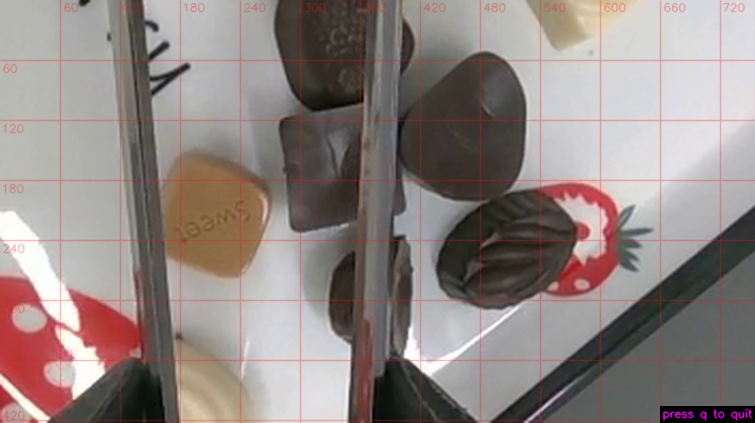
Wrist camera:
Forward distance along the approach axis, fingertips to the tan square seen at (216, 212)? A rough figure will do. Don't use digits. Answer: six centimetres
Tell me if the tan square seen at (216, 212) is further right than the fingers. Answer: no
